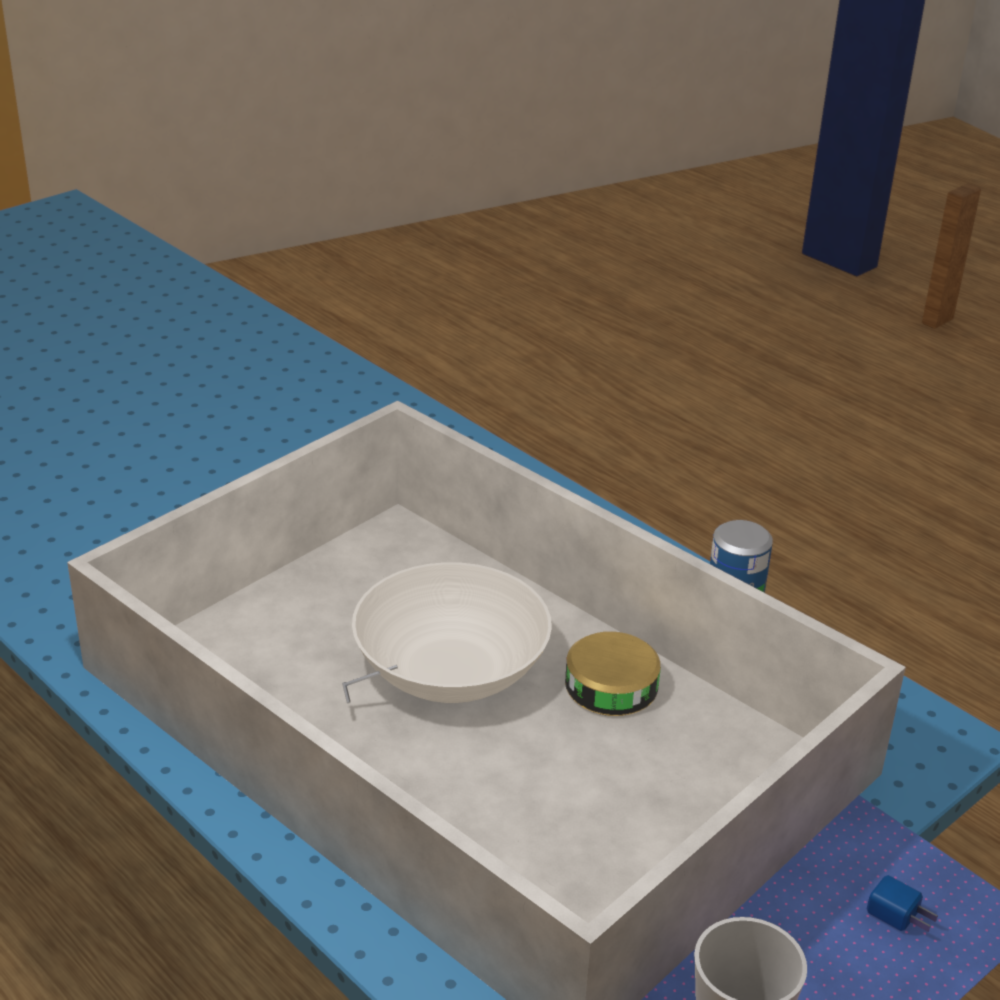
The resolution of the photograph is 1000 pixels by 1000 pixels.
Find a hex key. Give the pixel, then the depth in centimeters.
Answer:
[361, 679], 137.3 centimeters

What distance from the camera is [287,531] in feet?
5.10

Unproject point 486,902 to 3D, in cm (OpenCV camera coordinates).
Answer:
(-1.0, 28.5, 111.1)

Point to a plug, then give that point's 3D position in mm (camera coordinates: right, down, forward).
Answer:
(898, 904), at (305, 310, 1202)

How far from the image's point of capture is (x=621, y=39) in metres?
3.76

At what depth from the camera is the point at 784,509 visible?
2.77m

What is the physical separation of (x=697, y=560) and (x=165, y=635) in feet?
1.54

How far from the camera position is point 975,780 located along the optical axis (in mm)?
1351

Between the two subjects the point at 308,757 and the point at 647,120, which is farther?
the point at 647,120

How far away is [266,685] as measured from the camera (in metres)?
1.42

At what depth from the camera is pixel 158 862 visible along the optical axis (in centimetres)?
204.7

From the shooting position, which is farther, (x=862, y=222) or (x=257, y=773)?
(x=862, y=222)

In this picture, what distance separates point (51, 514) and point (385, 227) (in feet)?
7.14

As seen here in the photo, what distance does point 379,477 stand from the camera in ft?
5.34

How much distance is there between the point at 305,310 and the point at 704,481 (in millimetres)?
1006

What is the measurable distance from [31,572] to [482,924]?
666 mm

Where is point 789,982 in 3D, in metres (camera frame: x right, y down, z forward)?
(0.199, 0.332, 1.081)

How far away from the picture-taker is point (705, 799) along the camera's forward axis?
1.32 m
